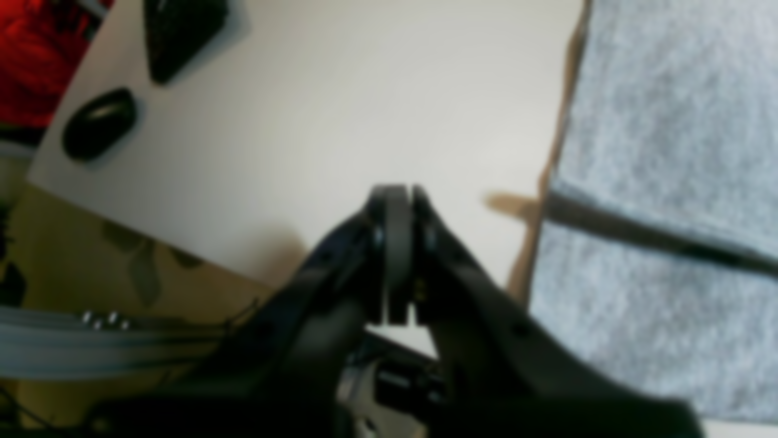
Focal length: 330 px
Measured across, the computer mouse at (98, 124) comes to sixty-three millimetres.
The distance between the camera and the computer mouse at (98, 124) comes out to four hundred eight millimetres.
